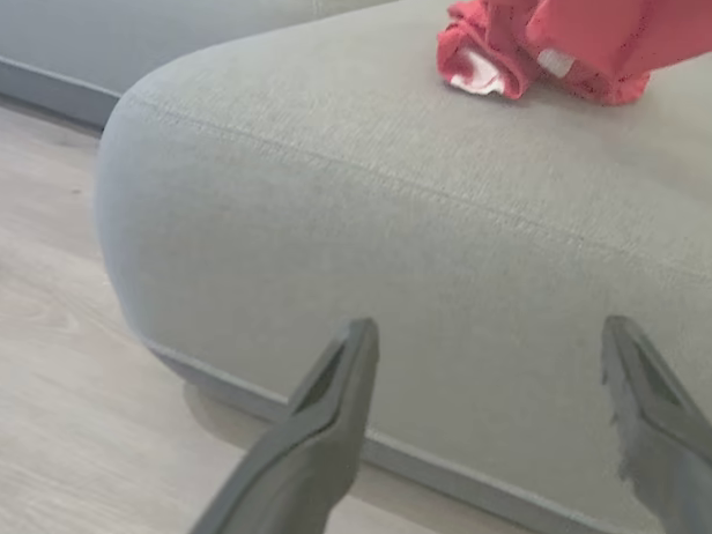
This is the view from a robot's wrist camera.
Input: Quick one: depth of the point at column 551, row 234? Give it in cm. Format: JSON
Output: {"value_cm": 35.2}
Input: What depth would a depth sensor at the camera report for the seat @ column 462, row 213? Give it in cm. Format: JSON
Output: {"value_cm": 37.8}
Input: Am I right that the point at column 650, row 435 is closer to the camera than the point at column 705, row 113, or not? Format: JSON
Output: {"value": true}
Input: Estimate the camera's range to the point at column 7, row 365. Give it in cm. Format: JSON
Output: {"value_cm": 73.7}
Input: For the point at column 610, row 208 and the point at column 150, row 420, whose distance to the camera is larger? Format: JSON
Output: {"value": "point at column 150, row 420"}
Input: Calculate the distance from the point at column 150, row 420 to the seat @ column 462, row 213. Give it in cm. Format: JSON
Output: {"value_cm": 45.6}
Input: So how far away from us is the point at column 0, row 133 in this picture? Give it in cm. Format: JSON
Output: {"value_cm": 122.1}
